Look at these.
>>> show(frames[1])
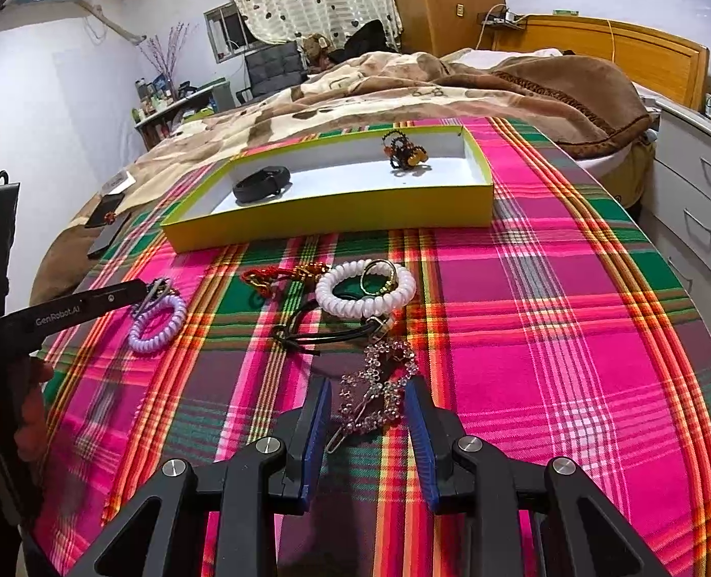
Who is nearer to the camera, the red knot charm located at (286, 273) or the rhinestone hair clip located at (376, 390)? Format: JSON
{"estimate": "rhinestone hair clip"}
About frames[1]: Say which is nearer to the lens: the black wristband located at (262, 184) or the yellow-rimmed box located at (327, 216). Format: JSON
{"estimate": "yellow-rimmed box"}
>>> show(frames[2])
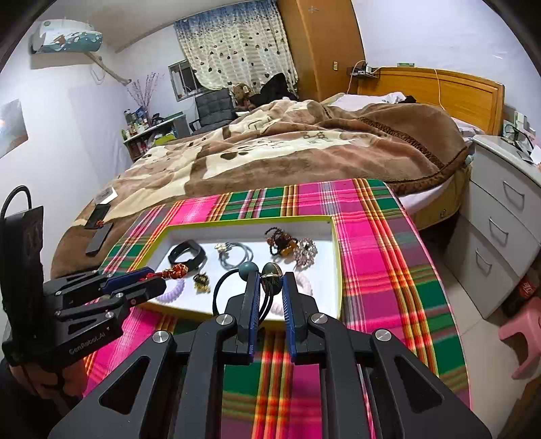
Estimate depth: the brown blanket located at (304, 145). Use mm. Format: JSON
{"estimate_mm": 774}
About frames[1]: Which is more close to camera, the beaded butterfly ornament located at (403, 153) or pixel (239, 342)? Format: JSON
{"estimate": "pixel (239, 342)"}
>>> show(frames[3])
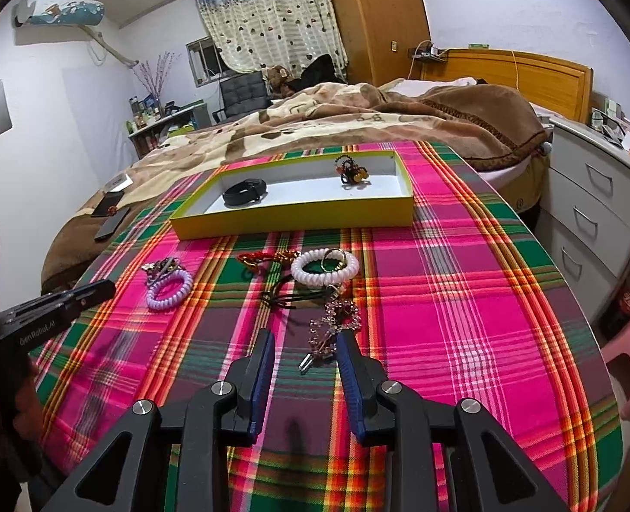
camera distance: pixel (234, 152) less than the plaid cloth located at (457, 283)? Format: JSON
{"estimate": false}
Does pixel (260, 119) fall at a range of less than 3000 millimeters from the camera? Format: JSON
{"estimate": true}
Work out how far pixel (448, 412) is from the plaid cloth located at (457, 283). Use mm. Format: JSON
{"estimate_mm": 142}
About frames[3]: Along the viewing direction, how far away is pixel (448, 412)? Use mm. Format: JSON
{"estimate_mm": 67}
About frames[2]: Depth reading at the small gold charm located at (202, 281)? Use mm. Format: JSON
{"estimate_mm": 253}
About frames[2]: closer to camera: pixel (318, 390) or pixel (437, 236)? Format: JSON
{"estimate": "pixel (318, 390)"}
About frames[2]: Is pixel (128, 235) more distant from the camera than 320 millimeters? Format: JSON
{"estimate": true}
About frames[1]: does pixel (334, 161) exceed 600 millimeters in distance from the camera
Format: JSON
{"estimate": false}
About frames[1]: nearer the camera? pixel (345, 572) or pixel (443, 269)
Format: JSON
{"estimate": "pixel (345, 572)"}
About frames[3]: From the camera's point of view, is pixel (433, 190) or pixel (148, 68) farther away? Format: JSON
{"estimate": "pixel (148, 68)"}
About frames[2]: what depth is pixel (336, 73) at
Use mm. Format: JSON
{"estimate_mm": 1474}
